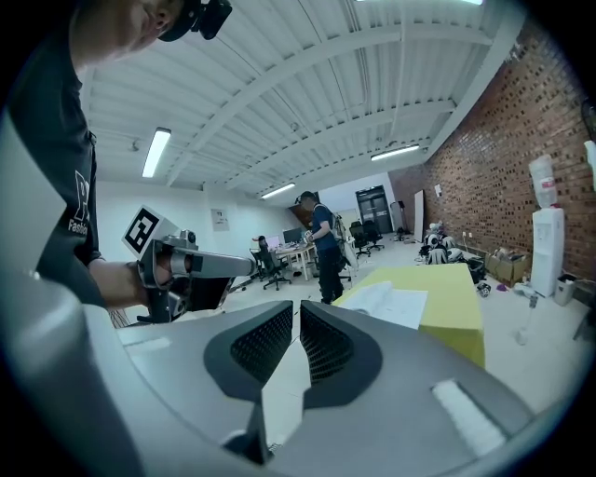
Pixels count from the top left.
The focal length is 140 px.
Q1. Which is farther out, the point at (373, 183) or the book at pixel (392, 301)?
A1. the point at (373, 183)

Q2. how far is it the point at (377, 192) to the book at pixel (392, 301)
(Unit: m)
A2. 6.00 m

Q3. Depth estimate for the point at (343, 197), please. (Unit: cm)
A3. 560 cm

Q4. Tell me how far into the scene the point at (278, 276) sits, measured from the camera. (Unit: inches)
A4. 146 in

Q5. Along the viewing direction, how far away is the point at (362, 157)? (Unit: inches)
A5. 138 in

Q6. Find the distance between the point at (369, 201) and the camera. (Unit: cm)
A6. 552 cm

